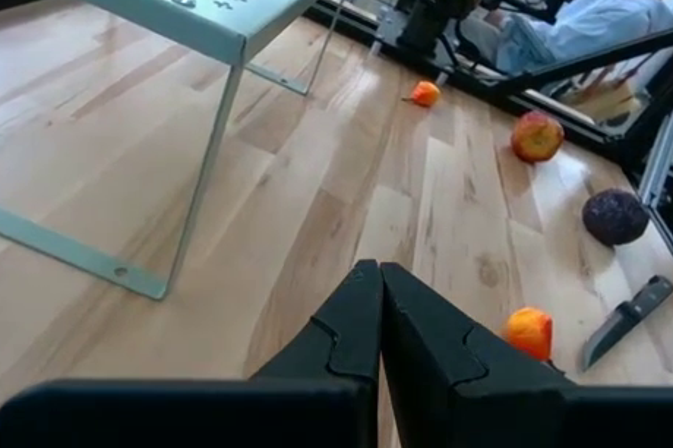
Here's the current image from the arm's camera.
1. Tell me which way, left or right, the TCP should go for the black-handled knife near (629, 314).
right
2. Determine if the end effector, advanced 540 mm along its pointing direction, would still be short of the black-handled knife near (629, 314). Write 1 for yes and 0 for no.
0
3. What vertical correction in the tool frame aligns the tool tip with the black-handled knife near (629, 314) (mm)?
down 167
